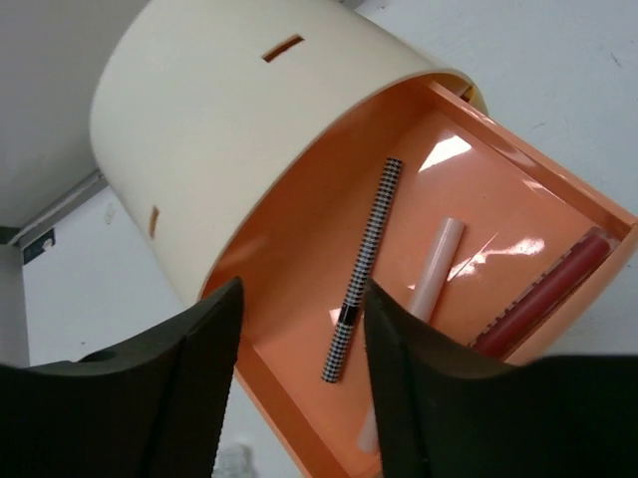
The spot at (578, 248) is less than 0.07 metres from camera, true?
no
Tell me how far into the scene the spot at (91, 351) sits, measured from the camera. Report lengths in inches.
24.0 inches
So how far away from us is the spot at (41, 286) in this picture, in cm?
70.2 centimetres
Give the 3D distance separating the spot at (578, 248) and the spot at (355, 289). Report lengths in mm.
108 millimetres
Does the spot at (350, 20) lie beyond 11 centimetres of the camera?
yes
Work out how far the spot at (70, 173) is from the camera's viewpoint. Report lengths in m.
0.665 metres
